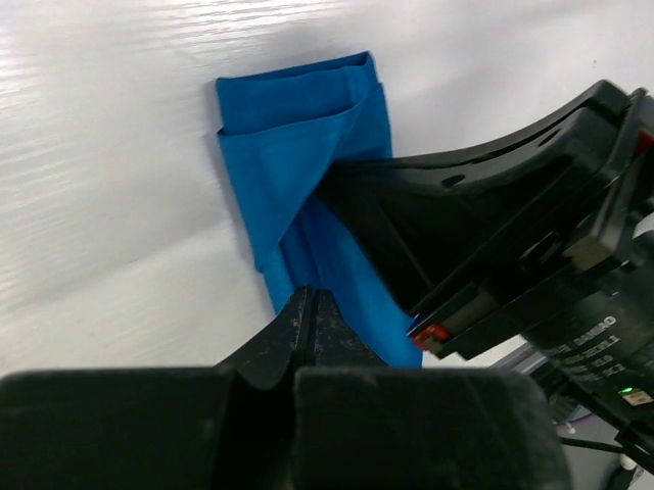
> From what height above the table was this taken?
0.178 m
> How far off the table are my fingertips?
0.063 m
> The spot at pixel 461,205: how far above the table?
0.086 m
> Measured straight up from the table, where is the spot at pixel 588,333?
0.129 m
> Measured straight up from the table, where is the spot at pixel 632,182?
0.127 m
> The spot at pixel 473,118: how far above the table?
0.000 m
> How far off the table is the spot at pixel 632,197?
0.130 m
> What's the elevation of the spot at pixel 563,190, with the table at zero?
0.119 m
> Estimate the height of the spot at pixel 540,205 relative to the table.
0.114 m
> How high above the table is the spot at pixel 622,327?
0.135 m
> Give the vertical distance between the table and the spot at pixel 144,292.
0.000 m
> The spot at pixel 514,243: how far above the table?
0.108 m
